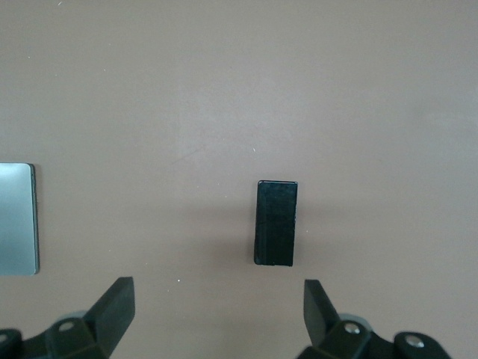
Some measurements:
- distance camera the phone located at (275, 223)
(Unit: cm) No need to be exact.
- Roughly 53 centimeters.
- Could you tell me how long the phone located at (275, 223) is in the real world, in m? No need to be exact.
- 0.15 meters.
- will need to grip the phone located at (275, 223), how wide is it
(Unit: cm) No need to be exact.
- It measures about 7 centimeters.
